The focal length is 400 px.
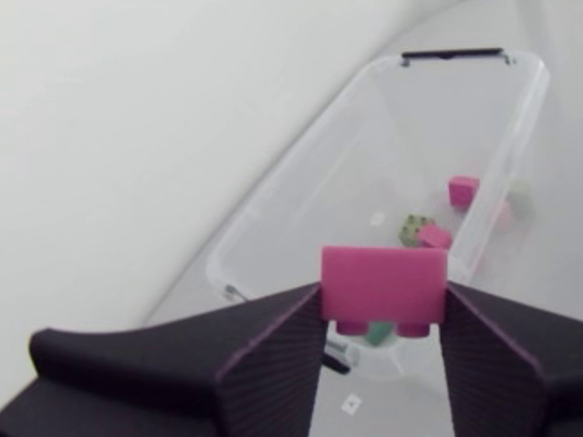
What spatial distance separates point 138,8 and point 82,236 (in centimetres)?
32.8

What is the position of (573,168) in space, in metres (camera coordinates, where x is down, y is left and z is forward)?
(-0.053, -0.317, 0.376)

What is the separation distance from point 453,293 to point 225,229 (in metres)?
0.594

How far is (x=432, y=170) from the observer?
1.505ft

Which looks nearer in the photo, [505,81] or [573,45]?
[505,81]

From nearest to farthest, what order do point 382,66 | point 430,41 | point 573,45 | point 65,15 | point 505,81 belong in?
point 505,81 < point 382,66 < point 65,15 < point 573,45 < point 430,41

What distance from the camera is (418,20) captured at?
0.881 m

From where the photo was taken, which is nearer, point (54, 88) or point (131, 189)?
point (54, 88)

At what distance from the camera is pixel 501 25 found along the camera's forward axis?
643mm

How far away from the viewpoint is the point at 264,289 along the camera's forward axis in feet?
1.105

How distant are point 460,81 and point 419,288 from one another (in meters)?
0.309

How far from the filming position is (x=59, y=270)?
51.7 centimetres

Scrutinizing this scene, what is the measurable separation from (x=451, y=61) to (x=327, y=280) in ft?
1.004

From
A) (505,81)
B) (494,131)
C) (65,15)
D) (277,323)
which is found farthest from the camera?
(65,15)

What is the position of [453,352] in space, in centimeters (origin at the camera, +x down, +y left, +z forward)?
(3.2, -3.6, 8.4)

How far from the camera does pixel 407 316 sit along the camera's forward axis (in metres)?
0.096

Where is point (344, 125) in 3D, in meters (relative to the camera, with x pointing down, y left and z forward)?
(-0.089, -0.050, 0.379)

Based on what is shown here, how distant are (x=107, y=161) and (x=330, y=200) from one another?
0.347m

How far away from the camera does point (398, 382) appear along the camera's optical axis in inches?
13.72

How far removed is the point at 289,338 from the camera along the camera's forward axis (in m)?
0.075

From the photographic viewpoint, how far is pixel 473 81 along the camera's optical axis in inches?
12.92

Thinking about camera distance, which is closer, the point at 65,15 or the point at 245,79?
the point at 65,15

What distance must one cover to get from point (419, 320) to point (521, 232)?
34.3cm
